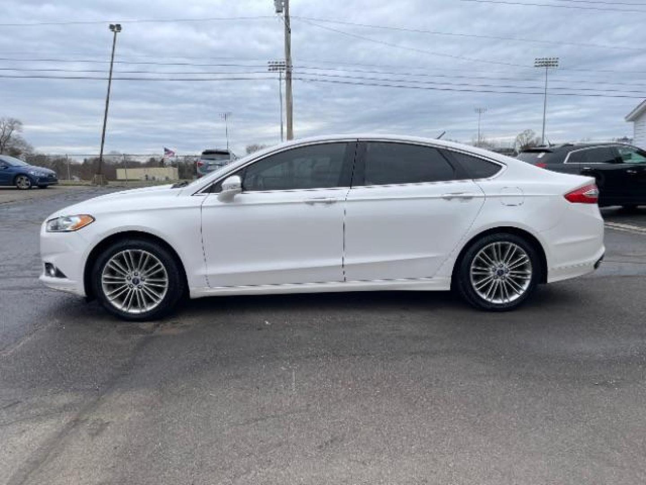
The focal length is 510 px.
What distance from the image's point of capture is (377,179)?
4750 millimetres

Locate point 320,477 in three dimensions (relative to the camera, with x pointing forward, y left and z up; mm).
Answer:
(2432, 12, -1110)

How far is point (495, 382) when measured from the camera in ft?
11.1

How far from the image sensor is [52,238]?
4.59 m

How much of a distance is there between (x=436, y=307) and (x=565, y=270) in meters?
1.24

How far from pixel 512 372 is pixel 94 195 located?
63.4ft

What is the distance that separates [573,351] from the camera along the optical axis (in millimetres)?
3885

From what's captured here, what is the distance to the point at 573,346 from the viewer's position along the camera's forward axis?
3.98 metres

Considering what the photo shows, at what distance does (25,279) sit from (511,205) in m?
5.60

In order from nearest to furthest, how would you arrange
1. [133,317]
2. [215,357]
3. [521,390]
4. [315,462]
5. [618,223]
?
[315,462] → [521,390] → [215,357] → [133,317] → [618,223]

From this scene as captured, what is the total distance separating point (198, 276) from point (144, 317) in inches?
24.5

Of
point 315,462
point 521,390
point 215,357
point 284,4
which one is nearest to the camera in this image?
point 315,462

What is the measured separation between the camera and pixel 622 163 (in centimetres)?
1124

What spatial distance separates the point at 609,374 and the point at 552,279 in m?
1.50

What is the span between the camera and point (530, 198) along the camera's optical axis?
474cm

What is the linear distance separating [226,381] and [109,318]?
1.89 meters

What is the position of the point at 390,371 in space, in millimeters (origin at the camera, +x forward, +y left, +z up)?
(3559, -467, -889)

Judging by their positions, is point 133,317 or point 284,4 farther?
point 284,4

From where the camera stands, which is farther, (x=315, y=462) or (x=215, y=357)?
(x=215, y=357)

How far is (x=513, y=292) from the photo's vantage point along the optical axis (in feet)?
15.9

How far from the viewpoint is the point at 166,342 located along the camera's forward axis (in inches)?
163

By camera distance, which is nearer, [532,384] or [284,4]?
[532,384]

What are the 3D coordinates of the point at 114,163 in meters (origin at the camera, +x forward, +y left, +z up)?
(34.53, 14.02, 5.31)
